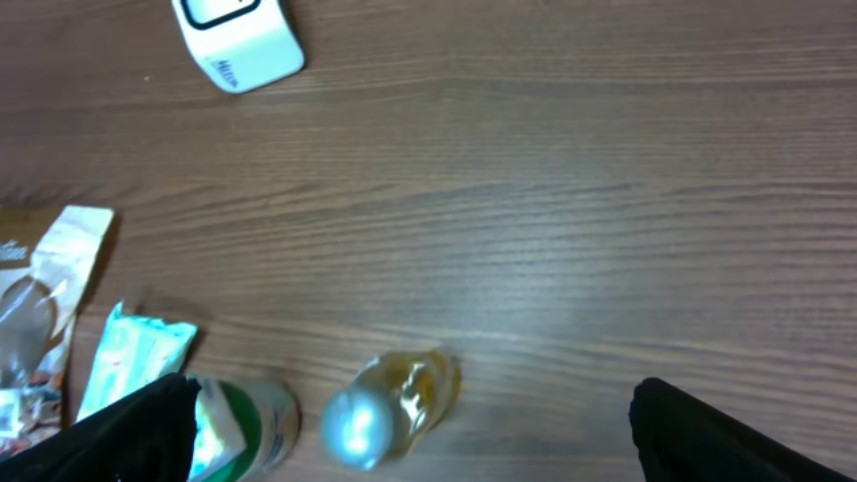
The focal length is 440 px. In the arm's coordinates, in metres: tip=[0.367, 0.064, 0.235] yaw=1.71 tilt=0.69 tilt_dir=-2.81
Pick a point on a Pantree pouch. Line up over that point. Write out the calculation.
Pantree pouch: pixel (51, 238)
Spot straight below the gripper: (475, 363)
Offset right in the image ≈ -0.367 m
Offset up in the image ≈ 0.103 m
Image right, in the arm's axes = (cos(yaw), sin(yaw)) = (cos(1.71), sin(1.71)) = (-0.139, 0.990)
Image up, in the arm's axes = (-sin(yaw), cos(yaw)) = (-0.990, -0.139)
Move = offset right × image right + offset up × image up = -0.367 × (-0.139, 0.990) + 0.103 × (-0.990, -0.139) = (-0.051, -0.378) m
New position = tip + move = (0.367, 0.064) + (-0.051, -0.378) = (0.316, -0.314) m
Length of the move = √((-0.051)² + (-0.378)²) = 0.381 m
Lined up to begin with (within 0.02 m)? 0.381 ≥ 0.02, so no
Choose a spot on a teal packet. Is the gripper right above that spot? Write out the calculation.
Teal packet: pixel (143, 346)
Spot straight below the gripper: (475, 363)
Offset right in the image ≈ -0.263 m
Offset up in the image ≈ 0.012 m
Image right, in the arm's axes = (cos(yaw), sin(yaw)) = (cos(1.71), sin(1.71)) = (-0.139, 0.990)
Image up, in the arm's axes = (-sin(yaw), cos(yaw)) = (-0.990, -0.139)
Move = offset right × image right + offset up × image up = -0.263 × (-0.139, 0.990) + 0.012 × (-0.990, -0.139) = (0.025, -0.262) m
New position = tip + move = (0.367, 0.064) + (0.025, -0.262) = (0.392, -0.198) m
Length of the move = √(0.025² + (-0.262)²) = 0.263 m
Lined up (within 0.02 m)? 0.263 ≥ 0.02, so no
